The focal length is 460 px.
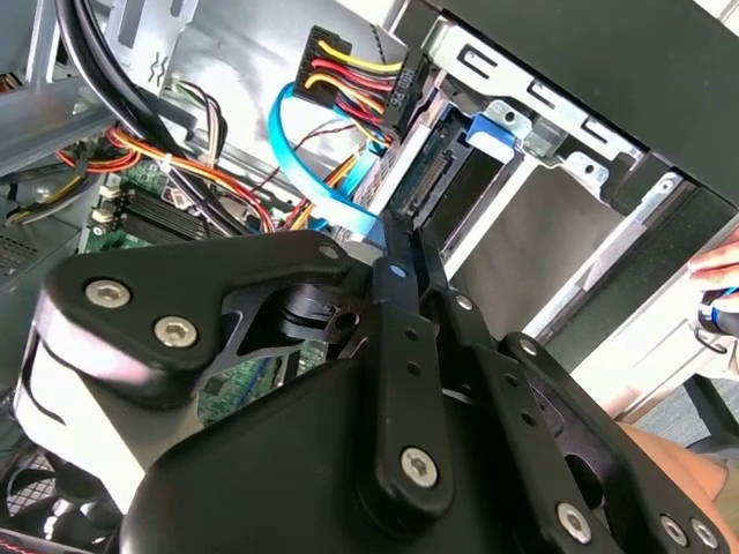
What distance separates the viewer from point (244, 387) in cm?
41.3

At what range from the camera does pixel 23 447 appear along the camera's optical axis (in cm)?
32.9

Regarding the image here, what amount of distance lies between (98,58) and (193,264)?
0.15 metres

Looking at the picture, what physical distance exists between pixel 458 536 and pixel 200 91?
0.861 feet

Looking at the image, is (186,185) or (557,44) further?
(186,185)

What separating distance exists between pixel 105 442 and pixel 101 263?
29 millimetres

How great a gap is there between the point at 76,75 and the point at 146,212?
4.43 inches

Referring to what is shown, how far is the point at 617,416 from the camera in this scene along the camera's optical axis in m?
0.45

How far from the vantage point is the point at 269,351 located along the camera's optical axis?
0.380ft

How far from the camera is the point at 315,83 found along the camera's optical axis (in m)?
0.15

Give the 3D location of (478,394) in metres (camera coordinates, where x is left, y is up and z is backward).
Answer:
(-0.023, -0.025, -0.094)

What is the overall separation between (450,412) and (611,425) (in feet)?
0.13

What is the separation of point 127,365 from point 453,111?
140 millimetres

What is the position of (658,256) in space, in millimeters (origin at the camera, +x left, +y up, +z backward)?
(-103, 6, -161)

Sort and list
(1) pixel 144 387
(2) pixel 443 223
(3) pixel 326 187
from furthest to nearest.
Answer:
(2) pixel 443 223 > (3) pixel 326 187 > (1) pixel 144 387

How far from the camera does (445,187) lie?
0.17 m

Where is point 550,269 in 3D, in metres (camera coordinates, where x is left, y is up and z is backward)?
(-0.085, 0.002, -0.214)

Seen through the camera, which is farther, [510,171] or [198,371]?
[510,171]

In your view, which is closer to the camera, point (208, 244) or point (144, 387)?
point (144, 387)

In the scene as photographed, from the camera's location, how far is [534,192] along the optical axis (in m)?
0.28

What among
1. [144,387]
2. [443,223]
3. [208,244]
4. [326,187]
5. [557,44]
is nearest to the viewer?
[144,387]

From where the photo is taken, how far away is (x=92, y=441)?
0.228ft

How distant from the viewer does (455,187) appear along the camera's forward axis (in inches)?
6.79
